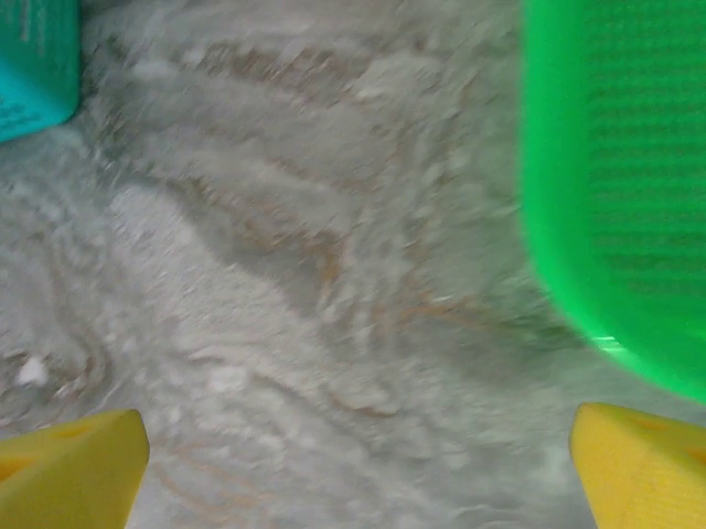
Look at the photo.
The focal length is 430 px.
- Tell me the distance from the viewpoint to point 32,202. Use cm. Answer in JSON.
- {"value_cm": 30.0}
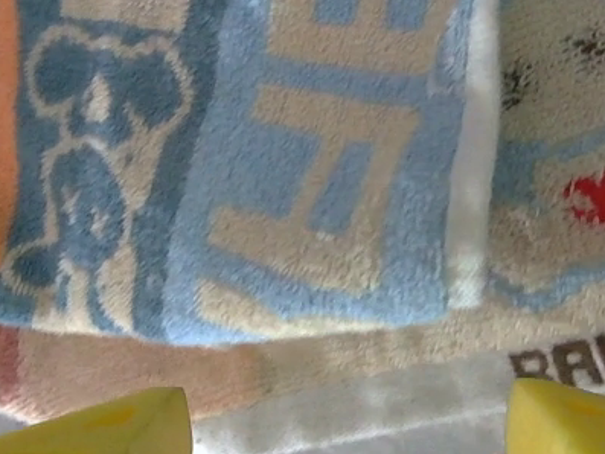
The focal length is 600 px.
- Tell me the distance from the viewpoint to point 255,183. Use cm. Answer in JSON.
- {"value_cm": 12.5}
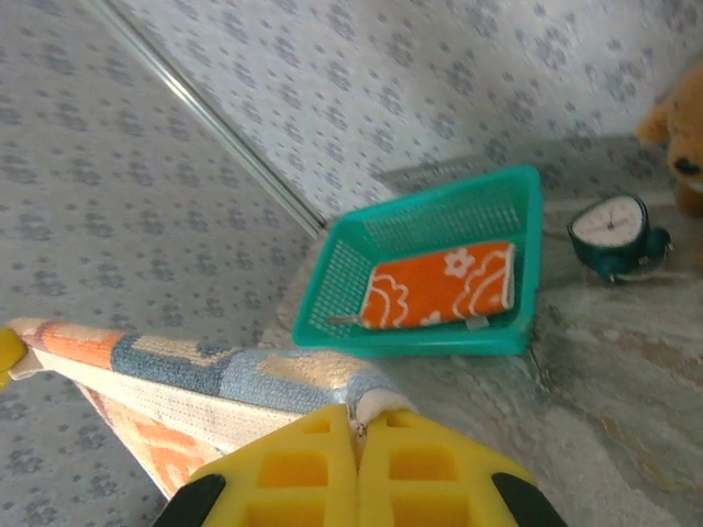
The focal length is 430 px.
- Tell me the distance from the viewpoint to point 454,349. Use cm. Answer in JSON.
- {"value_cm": 55.4}
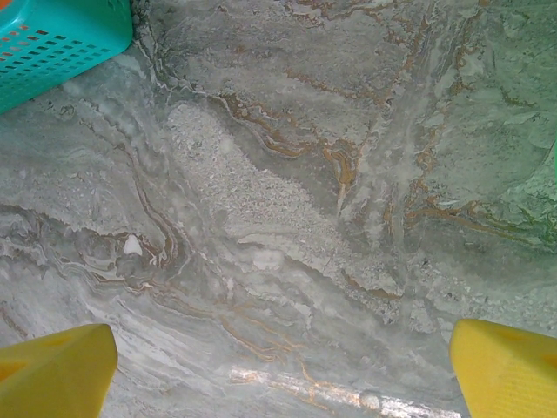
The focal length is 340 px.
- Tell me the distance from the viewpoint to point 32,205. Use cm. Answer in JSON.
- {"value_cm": 36.1}
